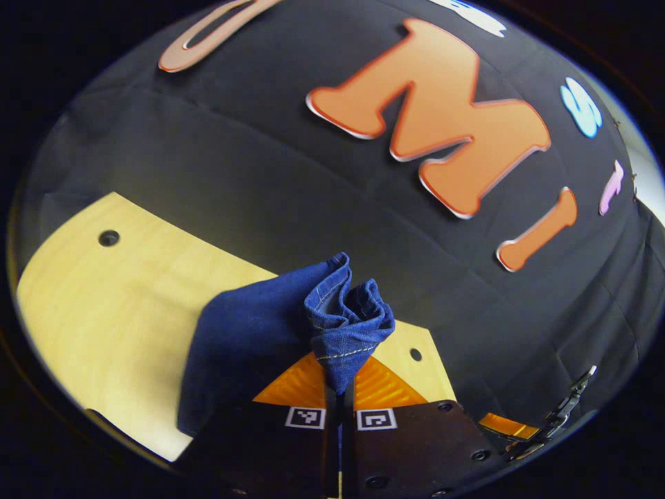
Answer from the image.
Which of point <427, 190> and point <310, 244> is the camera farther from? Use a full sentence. Of point <427, 190> and point <310, 244>, the one with the larger depth is point <310, 244>.
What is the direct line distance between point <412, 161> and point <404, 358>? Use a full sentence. The estimated distance from point <404, 358> to point <412, 161> is 52.8 cm.
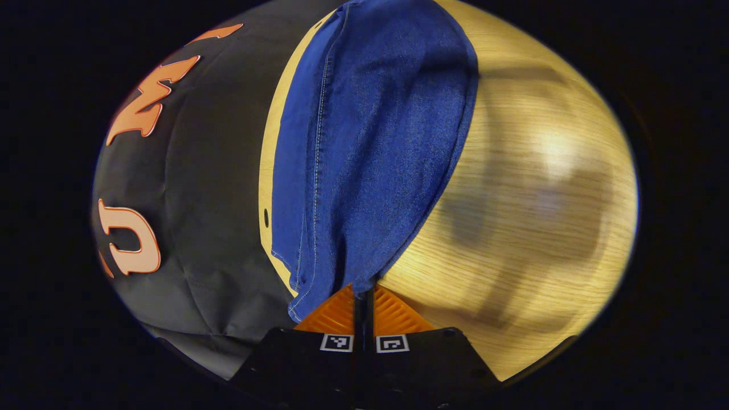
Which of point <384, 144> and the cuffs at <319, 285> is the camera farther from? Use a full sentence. Of point <384, 144> and the cuffs at <319, 285>, the one with the larger depth is the cuffs at <319, 285>.
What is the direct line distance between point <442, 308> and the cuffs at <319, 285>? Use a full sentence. The estimated distance from the cuffs at <319, 285> to point <442, 308> is 14.6 cm.
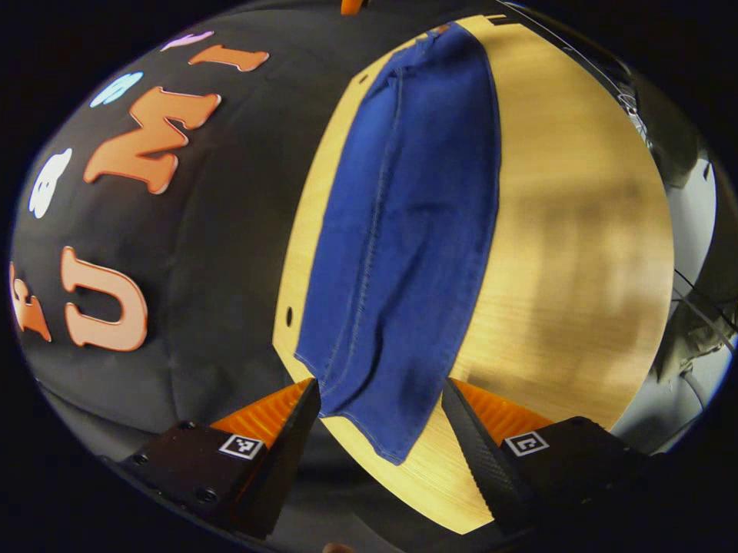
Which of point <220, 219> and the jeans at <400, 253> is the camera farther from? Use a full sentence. Of point <220, 219> and the jeans at <400, 253>, the one with the larger depth is point <220, 219>.
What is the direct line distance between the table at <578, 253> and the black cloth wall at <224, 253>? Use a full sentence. The estimated distance from the black cloth wall at <224, 253> to the table at <578, 253> is 67.2 cm.
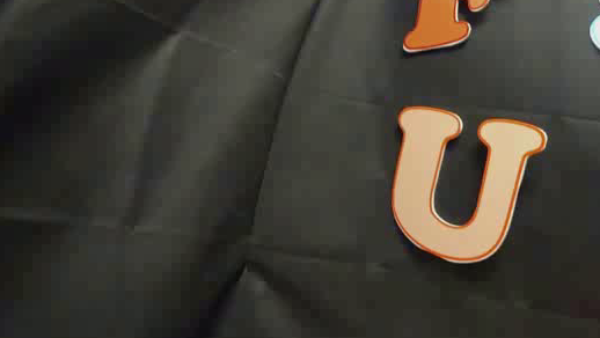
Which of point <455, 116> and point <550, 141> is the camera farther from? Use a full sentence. Of point <455, 116> and point <550, 141>, the one with the larger depth is point <455, 116>.
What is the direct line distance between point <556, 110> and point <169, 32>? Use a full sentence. The estimated distance from point <169, 32> to point <556, 110> is 74.2 cm.
